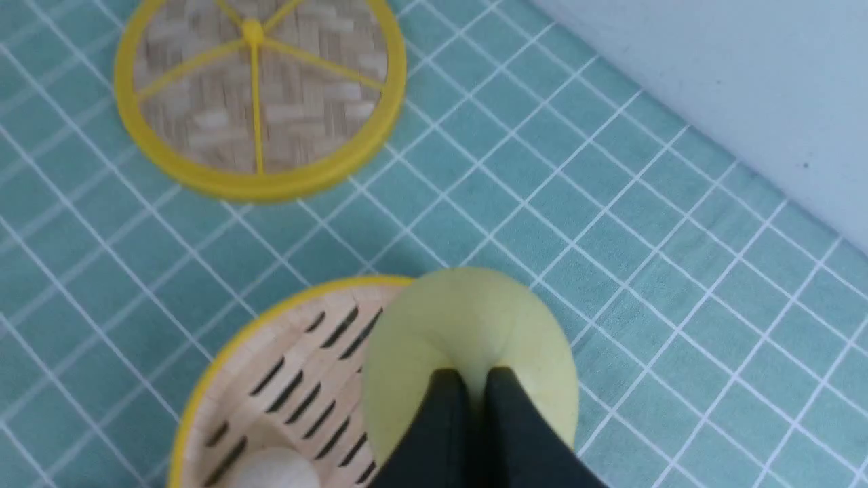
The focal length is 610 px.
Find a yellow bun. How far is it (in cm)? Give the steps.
Pixel: (465, 322)
Edges: (363, 371), (570, 352)
Size in the image = √((570 − 363)² + (371 − 352)²) = 208 px
Actual size ≈ 4.4 cm
Depth = focal length × actual size / size in the image = 610 × 4.4 / 208 = 12.9 cm
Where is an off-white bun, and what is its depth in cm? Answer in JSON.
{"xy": [272, 468], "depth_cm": 34.1}
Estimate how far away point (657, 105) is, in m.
0.50
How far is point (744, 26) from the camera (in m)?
0.40
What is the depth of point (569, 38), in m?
0.52
